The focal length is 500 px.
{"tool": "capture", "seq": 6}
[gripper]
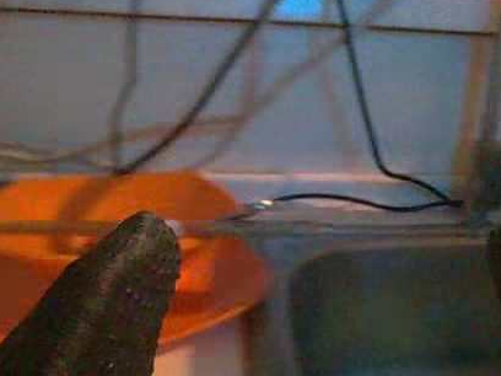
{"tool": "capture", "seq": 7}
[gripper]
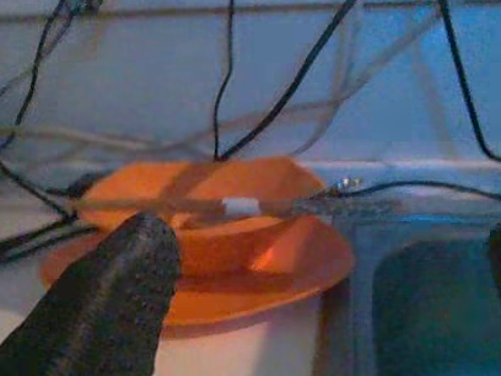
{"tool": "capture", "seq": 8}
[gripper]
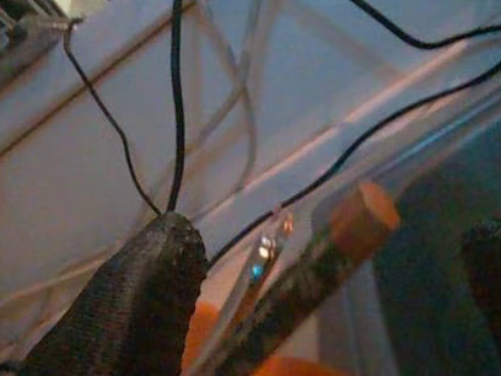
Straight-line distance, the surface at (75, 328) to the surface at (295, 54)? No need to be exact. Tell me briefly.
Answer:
Somewhere around 39 cm.
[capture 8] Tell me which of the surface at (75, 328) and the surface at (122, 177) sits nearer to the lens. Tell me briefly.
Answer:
The surface at (75, 328), I think.
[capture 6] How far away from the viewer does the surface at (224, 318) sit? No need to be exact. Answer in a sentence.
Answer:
The surface at (224, 318) sits about 31 cm away.
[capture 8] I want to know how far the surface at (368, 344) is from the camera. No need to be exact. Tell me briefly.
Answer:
Estimated at 22 cm.
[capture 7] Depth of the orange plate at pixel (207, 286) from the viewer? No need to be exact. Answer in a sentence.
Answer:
The camera is 36 cm from the orange plate at pixel (207, 286).
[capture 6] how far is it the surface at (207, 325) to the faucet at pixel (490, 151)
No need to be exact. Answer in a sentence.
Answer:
It's about 34 cm.
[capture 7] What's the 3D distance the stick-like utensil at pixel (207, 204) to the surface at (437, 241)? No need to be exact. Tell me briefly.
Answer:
Looks like 21 cm.
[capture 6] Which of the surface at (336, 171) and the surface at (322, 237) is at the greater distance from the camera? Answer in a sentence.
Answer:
It would be the surface at (336, 171).
